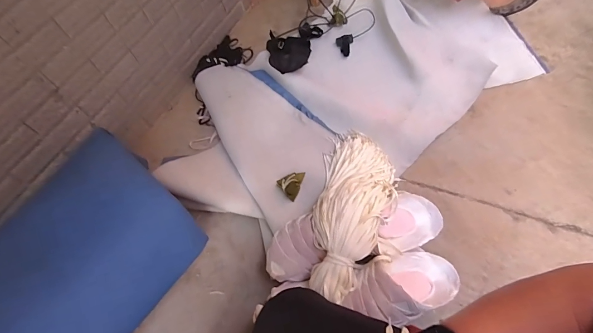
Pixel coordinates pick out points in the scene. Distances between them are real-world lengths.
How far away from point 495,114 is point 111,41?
4.128 feet

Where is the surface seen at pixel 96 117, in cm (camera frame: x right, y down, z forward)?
(-61.3, -15.0, 95.0)

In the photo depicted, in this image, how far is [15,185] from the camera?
2.624 ft

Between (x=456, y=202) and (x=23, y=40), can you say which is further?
(x=456, y=202)

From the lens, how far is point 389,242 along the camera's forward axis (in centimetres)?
77.4

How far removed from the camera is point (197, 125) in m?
1.16

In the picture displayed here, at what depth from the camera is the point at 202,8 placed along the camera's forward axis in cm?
119.8

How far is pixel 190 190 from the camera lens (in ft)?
2.90

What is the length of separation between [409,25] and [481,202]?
0.77 metres

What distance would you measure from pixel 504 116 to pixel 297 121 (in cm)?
71.4

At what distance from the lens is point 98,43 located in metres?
0.89

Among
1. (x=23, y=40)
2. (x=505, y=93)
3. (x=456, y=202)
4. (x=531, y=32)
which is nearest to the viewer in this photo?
(x=23, y=40)

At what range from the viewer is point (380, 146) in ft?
3.41

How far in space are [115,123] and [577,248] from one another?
55.50 inches

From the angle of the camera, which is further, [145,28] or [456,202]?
[145,28]

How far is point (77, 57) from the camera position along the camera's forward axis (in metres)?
0.84

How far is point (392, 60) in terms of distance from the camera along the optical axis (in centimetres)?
113.4

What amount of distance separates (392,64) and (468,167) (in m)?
0.45

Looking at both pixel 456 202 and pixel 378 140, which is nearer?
pixel 456 202

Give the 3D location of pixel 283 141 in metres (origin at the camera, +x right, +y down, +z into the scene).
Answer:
(-0.042, -0.082, 1.003)

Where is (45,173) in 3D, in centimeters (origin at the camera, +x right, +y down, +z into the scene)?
(-69.8, 1.9, 86.2)

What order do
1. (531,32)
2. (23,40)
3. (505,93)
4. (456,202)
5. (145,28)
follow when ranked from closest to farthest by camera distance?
(23,40)
(456,202)
(145,28)
(505,93)
(531,32)

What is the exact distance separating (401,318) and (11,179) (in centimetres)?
100.5
